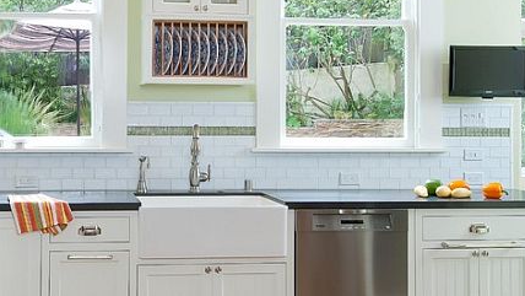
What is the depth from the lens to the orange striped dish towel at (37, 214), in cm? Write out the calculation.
Edges: (12, 214), (72, 214)
True span across the view ≈ 26.0 cm
Apparent span = 72 - 12 = 60 px
Focal length ≈ 810 px
Depth = focal length · true span / apparent span = 810 · 26.0 / 60 = 351.0 cm
